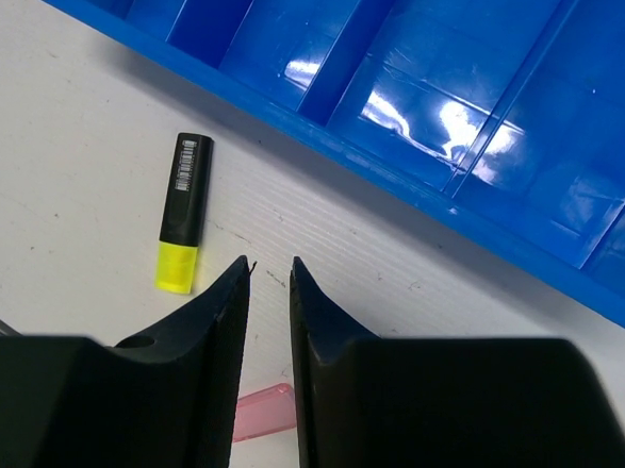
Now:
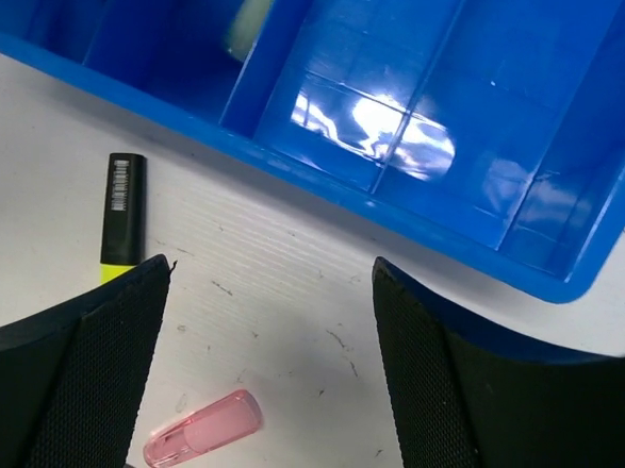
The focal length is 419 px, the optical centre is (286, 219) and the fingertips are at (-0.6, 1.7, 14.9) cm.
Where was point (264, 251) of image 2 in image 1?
[322, 246]
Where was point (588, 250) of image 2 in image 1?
out of view
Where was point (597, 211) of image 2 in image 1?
out of view
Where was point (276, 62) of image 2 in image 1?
[356, 52]
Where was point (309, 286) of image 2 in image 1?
[365, 287]
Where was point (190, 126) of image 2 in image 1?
[269, 112]
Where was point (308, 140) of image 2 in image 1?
[381, 137]
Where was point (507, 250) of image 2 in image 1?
[592, 272]
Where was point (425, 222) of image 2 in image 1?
[508, 235]
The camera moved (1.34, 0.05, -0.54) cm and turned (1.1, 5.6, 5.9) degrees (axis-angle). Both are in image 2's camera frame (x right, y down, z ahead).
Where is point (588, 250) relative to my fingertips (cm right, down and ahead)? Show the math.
Same point in image 1: out of view, so can't triangulate
Estimated depth ≈ 16.0 cm
Right of the camera ≈ 11.7 cm
Down from the camera ≈ 1.2 cm
From the fingertips = (right, down, depth) - fingertips = (11.7, 1.2, 16.0) - (-0.6, 1.7, 14.9) = (12.3, -0.5, 1.1) cm
If I closed now, would that point be between the fingertips? no
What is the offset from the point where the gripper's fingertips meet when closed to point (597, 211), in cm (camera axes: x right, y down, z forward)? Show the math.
Same point in image 1: out of view, so can't triangulate
Estimated depth ≈ 16.2 cm
Right of the camera ≈ 12.2 cm
Down from the camera ≈ -0.3 cm
From the fingertips = (right, down, depth) - fingertips = (12.2, -0.3, 16.2) - (-0.6, 1.7, 14.9) = (12.8, -2.0, 1.3) cm
If I closed now, would that point be between the fingertips? no
